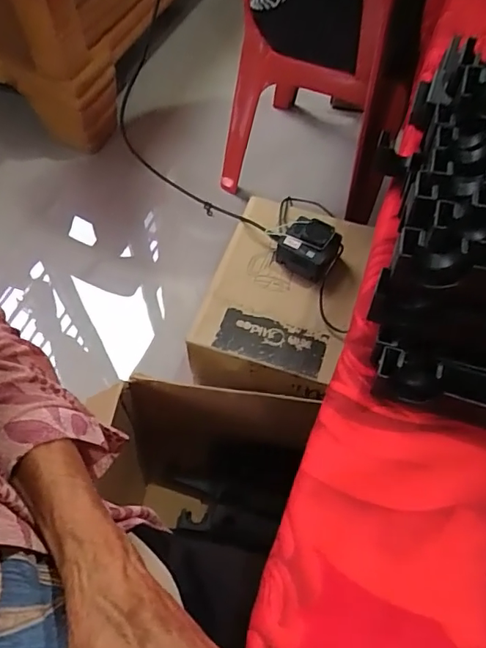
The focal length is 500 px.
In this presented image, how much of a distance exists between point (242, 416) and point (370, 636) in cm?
45.2

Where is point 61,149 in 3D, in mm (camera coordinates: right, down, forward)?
(-446, -430, 1264)

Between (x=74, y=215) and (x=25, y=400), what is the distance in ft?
4.587

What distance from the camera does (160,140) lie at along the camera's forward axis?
1.542 m

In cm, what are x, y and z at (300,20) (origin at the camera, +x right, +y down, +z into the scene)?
(11.1, -58.0, 100.1)

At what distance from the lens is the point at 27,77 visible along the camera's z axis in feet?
3.765

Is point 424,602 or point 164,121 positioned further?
point 164,121

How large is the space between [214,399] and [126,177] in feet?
3.128

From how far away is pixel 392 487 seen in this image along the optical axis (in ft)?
1.027

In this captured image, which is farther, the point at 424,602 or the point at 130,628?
the point at 424,602

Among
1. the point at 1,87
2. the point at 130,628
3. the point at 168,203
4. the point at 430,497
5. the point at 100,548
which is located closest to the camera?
the point at 130,628

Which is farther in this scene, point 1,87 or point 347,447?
point 1,87

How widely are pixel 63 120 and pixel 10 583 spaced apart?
1.183 meters

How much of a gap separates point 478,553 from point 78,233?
1.619 meters

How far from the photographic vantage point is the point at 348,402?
0.351 meters

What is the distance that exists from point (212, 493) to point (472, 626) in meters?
0.546

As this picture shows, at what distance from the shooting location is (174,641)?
211mm

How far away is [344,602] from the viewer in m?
0.275

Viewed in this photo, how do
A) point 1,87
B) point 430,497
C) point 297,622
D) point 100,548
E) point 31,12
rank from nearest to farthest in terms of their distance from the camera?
point 100,548 → point 297,622 → point 430,497 → point 31,12 → point 1,87

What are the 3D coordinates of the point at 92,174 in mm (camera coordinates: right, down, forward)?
(-420, -416, 1428)

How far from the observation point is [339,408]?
351mm

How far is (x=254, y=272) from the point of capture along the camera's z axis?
836 millimetres

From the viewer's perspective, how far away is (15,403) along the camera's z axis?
302 mm
